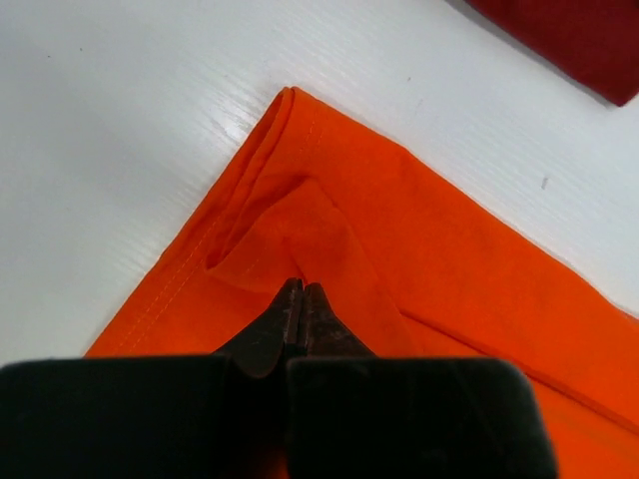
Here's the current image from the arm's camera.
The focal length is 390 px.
Depth of the surface at column 415, row 289 from the viewer?
(A) 21.0 cm (B) 39.9 cm
A
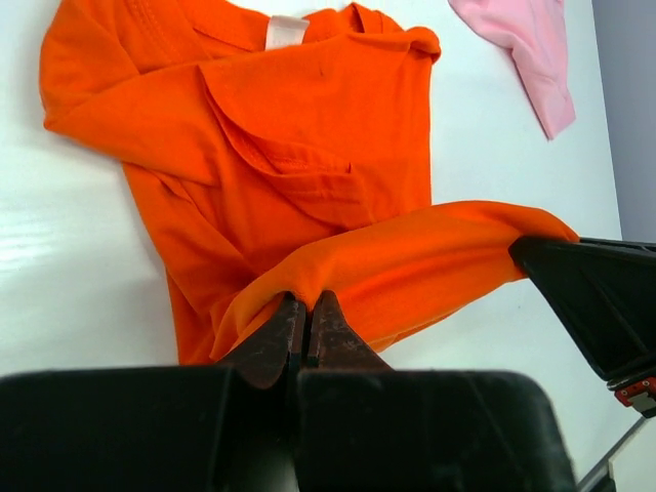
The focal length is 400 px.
Depth of the surface at column 501, row 68 from the viewer?
(A) 43.5 cm (B) 145.9 cm (C) 23.7 cm (D) 79.6 cm
A
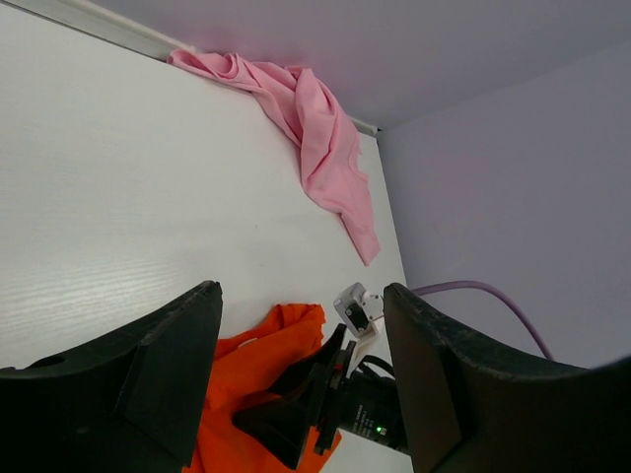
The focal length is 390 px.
Depth of the surface at column 439, row 444 from the viewer?
(A) 2.1 cm (B) 8.1 cm (C) 4.1 cm
B
